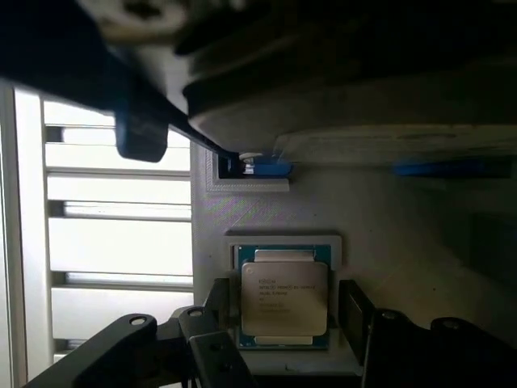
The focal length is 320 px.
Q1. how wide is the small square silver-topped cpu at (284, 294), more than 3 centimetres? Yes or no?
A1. yes

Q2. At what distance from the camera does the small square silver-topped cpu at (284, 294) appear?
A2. Close to 0.153 metres.

